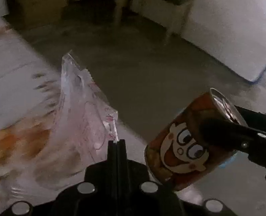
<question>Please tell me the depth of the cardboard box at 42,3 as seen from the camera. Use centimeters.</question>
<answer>115.7 cm</answer>
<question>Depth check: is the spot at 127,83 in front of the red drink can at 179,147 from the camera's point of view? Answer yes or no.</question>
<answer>no</answer>
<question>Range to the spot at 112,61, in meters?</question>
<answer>1.151 m</answer>
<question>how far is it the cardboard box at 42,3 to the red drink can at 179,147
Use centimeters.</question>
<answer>137.9 cm</answer>
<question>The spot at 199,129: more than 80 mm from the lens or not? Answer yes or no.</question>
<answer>yes</answer>
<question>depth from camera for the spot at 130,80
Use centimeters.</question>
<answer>107.7 cm</answer>
